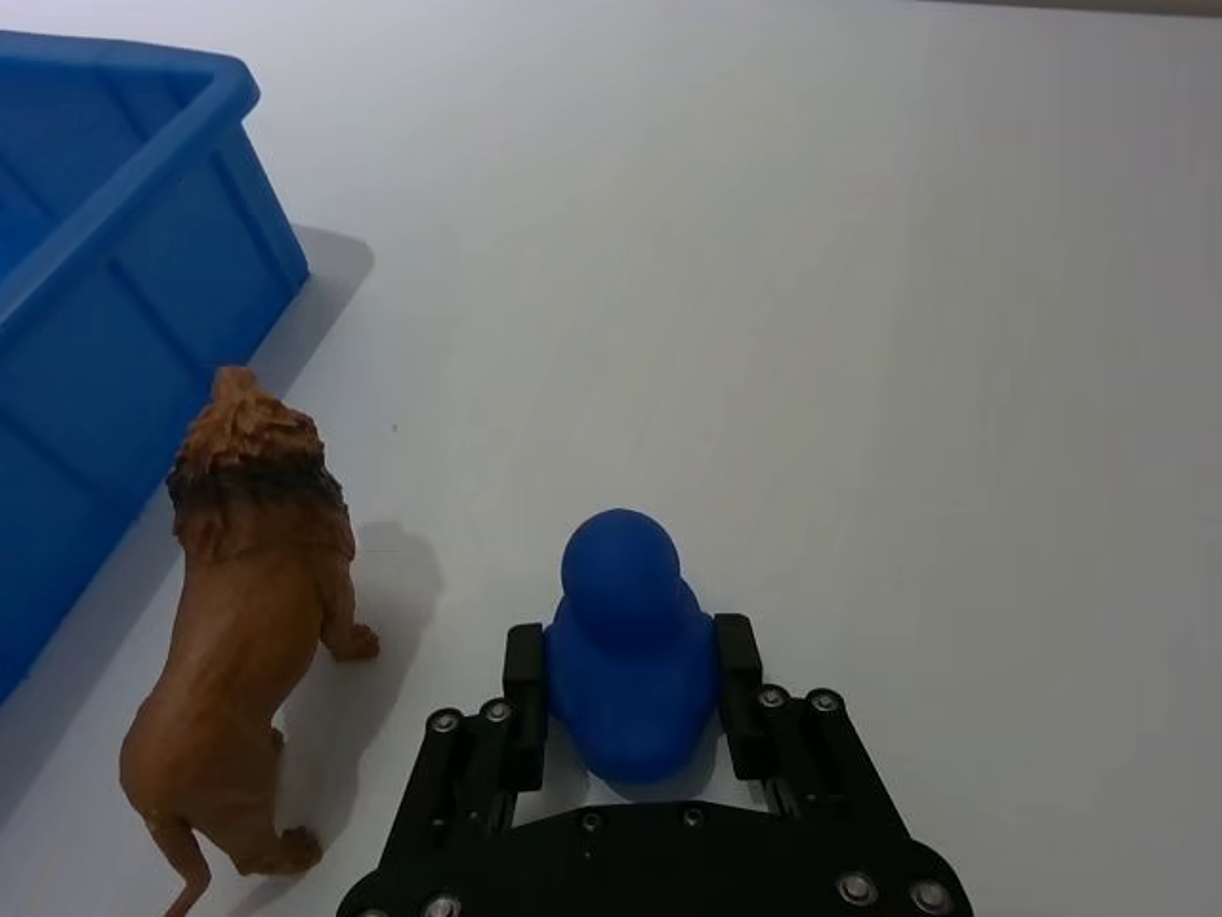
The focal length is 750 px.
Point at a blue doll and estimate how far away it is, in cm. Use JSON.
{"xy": [617, 568], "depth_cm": 15.0}
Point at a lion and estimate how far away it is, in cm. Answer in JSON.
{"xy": [245, 629], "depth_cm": 14.2}
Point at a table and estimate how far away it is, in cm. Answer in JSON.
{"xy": [919, 287], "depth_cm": 24.6}
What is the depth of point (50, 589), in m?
0.192
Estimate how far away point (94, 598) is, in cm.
20.2
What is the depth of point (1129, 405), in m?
0.213
